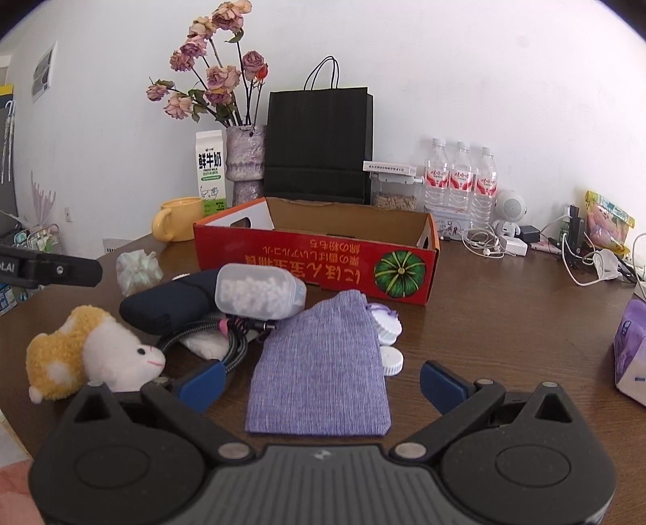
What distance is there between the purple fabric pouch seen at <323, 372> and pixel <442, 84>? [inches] 29.5 inches.
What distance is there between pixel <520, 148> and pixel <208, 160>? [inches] 31.6 inches.
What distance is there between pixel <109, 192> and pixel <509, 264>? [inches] 57.8 inches.
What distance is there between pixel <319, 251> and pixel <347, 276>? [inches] 1.8 inches.
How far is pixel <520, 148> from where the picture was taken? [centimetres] 58.5 centimetres.
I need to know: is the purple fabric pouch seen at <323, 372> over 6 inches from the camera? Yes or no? Yes.
